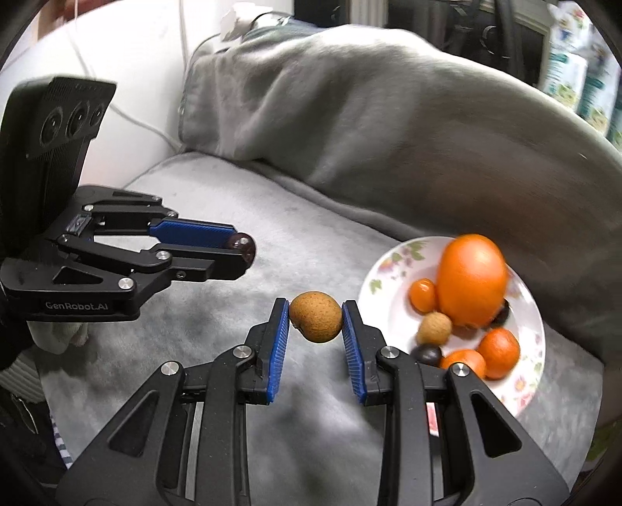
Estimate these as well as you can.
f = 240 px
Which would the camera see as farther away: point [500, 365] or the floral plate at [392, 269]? the floral plate at [392, 269]
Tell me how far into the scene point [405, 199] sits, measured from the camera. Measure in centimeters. about 22.5 cm
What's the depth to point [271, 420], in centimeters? about 13.0 cm
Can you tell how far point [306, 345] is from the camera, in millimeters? about 173 mm
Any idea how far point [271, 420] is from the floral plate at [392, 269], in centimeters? about 15.1 cm
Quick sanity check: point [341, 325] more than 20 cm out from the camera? no
